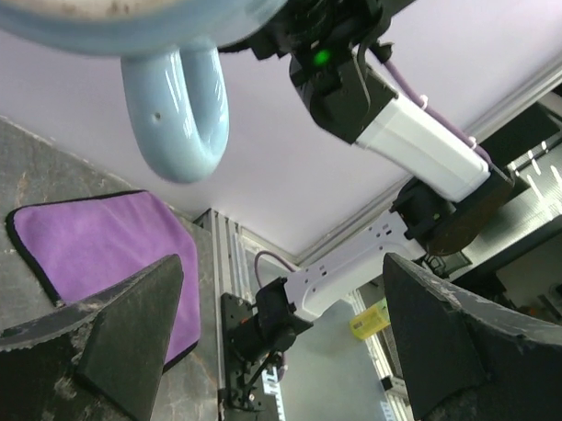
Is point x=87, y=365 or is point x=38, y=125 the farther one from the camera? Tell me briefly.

Looks like point x=38, y=125.

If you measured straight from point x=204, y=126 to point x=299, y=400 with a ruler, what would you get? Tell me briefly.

approx 0.624 meters

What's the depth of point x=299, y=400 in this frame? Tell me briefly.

Somewhere near 0.622 meters.

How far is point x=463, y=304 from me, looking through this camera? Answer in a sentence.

It's 0.089 meters away.

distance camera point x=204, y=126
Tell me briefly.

0.114 meters, roughly.

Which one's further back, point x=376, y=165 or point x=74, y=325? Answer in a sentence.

Point x=376, y=165 is further.

